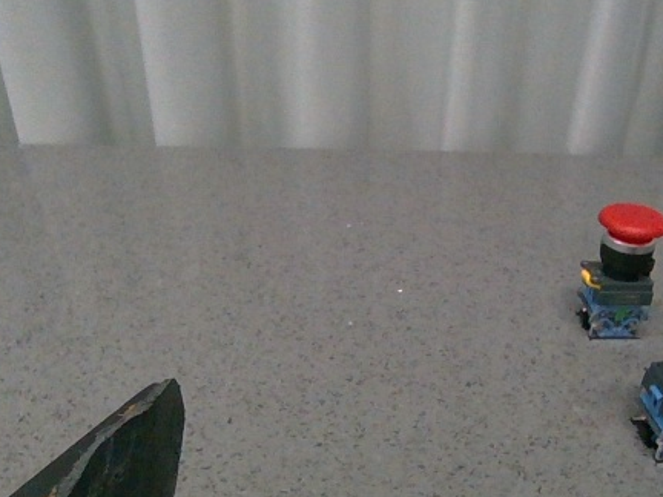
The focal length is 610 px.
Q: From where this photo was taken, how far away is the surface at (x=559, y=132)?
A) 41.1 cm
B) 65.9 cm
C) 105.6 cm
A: B)
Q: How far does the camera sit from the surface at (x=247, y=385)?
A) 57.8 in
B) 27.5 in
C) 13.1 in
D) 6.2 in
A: C)
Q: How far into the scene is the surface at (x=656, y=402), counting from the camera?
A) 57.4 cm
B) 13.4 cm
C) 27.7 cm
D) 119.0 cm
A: C)
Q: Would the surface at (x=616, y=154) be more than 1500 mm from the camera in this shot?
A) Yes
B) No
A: B)
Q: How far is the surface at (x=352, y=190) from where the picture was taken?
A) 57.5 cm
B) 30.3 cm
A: A)
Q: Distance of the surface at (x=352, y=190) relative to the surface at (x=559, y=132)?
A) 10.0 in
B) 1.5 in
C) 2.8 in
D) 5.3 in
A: A)
